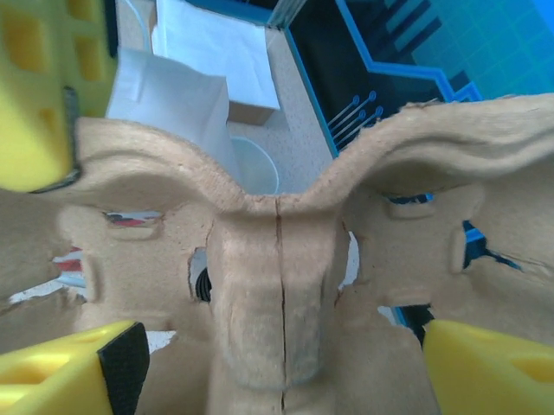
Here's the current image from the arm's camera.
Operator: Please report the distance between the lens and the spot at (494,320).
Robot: approximately 12.9 cm
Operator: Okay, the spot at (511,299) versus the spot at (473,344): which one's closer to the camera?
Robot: the spot at (473,344)
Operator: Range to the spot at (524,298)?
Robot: approximately 11.8 cm
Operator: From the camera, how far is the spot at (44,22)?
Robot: approximately 6.7 cm
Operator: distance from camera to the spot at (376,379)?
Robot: approximately 11.6 cm
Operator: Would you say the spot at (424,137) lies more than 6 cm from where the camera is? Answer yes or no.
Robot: yes
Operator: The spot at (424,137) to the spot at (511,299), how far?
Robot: approximately 8.3 cm
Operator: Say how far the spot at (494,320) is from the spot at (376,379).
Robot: approximately 5.4 cm
